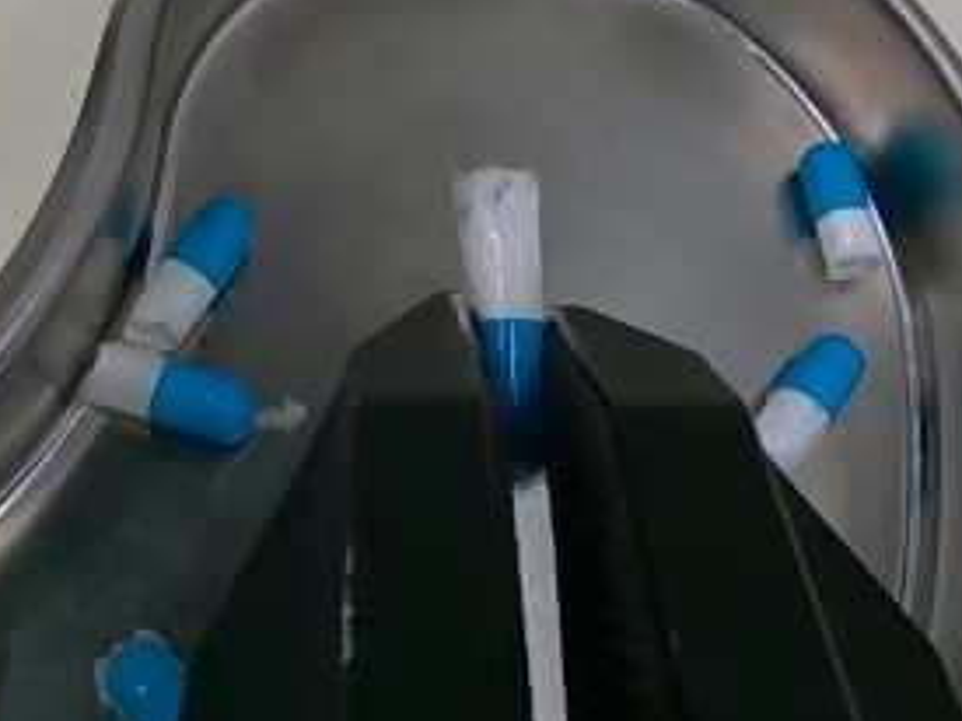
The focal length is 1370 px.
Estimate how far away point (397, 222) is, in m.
0.166
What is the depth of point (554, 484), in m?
0.089
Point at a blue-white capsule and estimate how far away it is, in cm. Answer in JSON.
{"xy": [211, 246], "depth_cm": 15.4}
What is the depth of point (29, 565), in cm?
14.0
